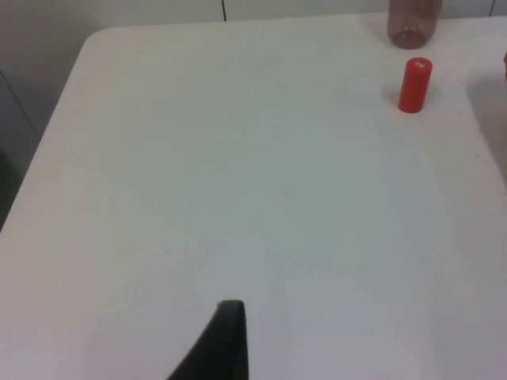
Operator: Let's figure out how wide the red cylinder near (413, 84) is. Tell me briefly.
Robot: 2.8cm, roughly.
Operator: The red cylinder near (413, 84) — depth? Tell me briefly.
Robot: 57.1cm from the camera.
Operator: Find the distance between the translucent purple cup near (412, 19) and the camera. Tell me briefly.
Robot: About 65.7cm from the camera.
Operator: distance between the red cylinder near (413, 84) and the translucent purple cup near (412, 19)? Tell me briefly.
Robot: Close to 14.0cm.
